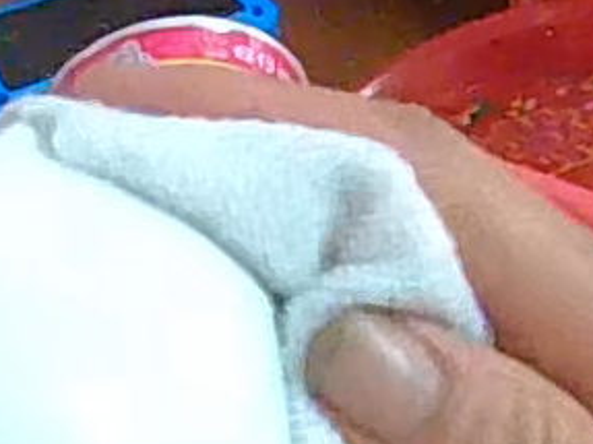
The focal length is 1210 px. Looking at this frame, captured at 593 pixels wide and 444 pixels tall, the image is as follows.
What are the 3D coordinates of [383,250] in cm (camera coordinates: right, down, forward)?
(1.0, 0.3, 15.0)

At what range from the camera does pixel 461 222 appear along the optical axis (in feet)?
0.526

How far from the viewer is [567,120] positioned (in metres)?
0.477

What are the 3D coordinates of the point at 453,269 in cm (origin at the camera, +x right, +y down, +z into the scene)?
(1.9, 0.6, 15.3)

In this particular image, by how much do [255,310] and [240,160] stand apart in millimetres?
19

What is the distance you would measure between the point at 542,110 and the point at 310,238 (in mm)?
355

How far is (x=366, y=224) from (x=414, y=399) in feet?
0.071

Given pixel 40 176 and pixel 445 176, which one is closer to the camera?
pixel 40 176

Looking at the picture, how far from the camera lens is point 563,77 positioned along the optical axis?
0.505 m

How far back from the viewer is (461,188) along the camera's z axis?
0.162 m

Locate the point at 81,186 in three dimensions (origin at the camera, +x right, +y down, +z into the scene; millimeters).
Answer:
(-26, -4, 144)

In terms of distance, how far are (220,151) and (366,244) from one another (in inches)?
0.84

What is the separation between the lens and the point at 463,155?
0.536ft

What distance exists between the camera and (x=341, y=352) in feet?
0.490

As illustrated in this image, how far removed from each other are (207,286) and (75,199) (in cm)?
2.0

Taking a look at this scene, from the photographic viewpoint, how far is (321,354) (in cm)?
14.9

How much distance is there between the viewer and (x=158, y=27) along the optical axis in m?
0.419

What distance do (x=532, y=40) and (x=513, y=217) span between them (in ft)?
1.227

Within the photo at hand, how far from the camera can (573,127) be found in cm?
47.1
